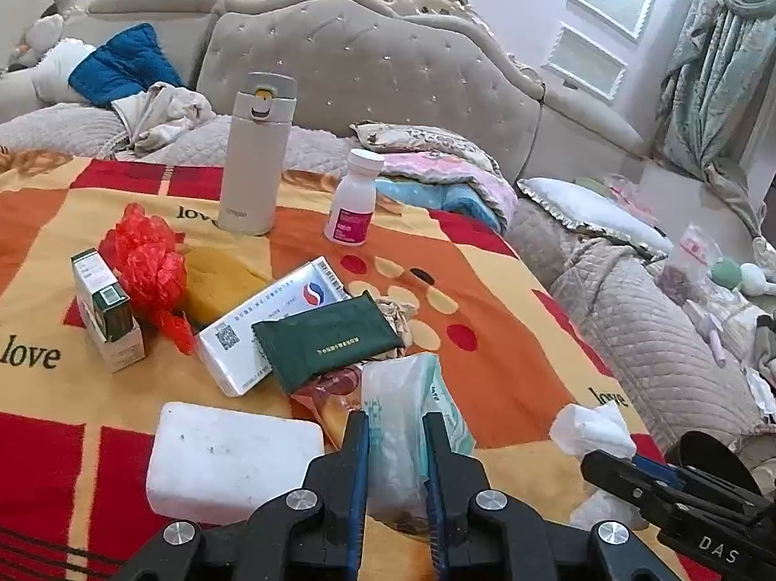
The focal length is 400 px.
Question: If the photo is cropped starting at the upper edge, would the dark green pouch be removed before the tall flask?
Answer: no

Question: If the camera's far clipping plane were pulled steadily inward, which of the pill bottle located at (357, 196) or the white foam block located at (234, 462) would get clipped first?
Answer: the pill bottle

